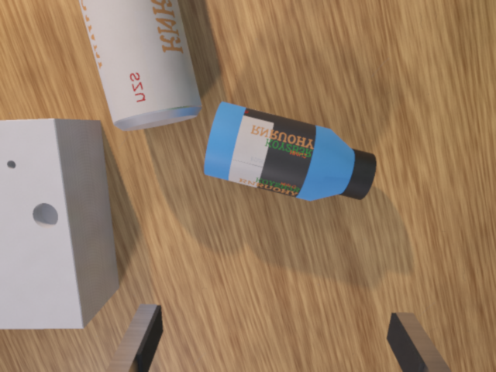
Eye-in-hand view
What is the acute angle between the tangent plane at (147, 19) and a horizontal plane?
Approx. 31°
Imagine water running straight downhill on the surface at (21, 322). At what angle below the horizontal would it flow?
Approx. 0°
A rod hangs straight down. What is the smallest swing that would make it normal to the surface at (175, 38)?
Approx. 62°
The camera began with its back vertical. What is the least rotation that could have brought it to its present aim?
Approx. 79°
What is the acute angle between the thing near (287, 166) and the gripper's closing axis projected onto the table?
Approx. 13°
